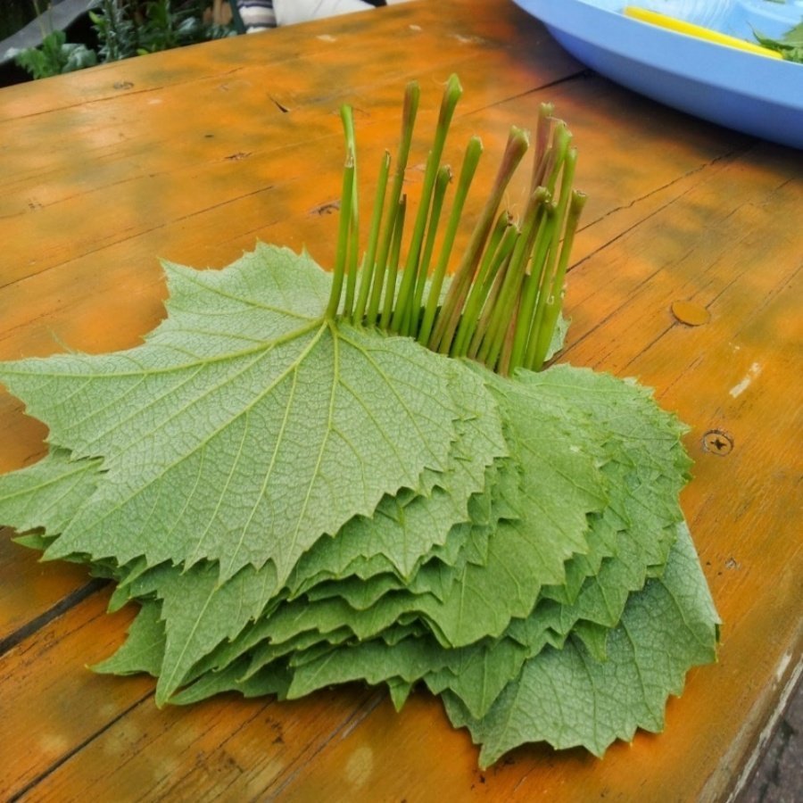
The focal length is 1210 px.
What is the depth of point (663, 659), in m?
0.334
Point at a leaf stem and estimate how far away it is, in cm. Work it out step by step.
Location: (426, 202)
Edges: (395, 331), (454, 76)
Apparent span = sqrt((454 - 395)^2 + (331 - 76)^2) = 262 px
Real span: about 7.5 cm
Distance = focal length * real span / apparent span = 1210 * 7.5 / 262 = 34.6 cm
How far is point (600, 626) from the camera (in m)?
0.327
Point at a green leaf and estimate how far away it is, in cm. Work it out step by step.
Location: (610, 682)
Edges: (482, 757), (709, 602)
Apparent span = sqrt((709 - 482)^2 + (757 - 602)^2) = 275 px
Real span: about 7.5 cm
Distance = focal length * real span / apparent span = 1210 * 7.5 / 275 = 33.0 cm
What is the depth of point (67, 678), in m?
0.330
